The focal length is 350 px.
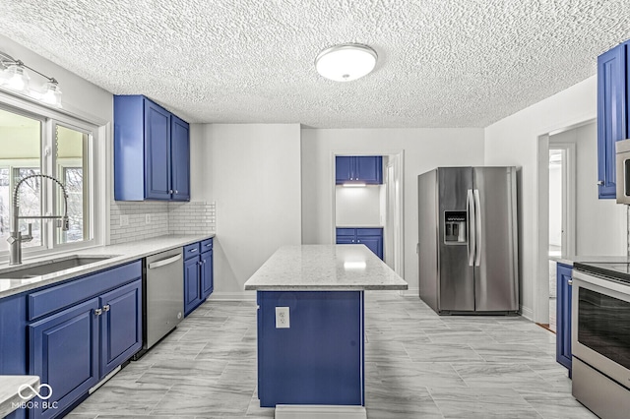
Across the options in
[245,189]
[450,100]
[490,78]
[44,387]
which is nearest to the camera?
[44,387]

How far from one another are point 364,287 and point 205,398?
1371mm

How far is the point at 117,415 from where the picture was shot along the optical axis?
2.11 meters

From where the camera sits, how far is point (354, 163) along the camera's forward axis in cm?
681

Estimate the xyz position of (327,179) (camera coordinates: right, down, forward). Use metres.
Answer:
(0.17, -0.41, 4.89)

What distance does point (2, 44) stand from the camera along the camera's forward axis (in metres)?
2.20

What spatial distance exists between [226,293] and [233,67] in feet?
9.81

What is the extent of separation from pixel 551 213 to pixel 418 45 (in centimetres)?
837

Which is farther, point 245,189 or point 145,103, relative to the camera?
point 245,189

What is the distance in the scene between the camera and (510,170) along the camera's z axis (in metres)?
3.92

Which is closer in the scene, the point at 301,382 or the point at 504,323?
the point at 301,382

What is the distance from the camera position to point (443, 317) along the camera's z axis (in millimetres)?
3936

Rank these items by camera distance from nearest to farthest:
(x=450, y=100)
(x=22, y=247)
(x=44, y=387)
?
1. (x=44, y=387)
2. (x=22, y=247)
3. (x=450, y=100)

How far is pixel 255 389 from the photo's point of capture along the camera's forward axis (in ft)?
7.87

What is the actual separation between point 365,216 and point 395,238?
7.51 ft

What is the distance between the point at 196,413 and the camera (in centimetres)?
212

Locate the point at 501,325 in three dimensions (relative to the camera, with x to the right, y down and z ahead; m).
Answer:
(1.93, 1.20, 3.67)

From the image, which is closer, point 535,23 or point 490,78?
point 535,23

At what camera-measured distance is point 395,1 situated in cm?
183

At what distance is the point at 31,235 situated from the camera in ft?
7.59

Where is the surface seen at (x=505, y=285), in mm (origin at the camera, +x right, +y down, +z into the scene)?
(2108, 844, 3922)

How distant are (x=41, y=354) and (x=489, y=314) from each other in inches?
158

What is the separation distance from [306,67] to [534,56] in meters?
1.64
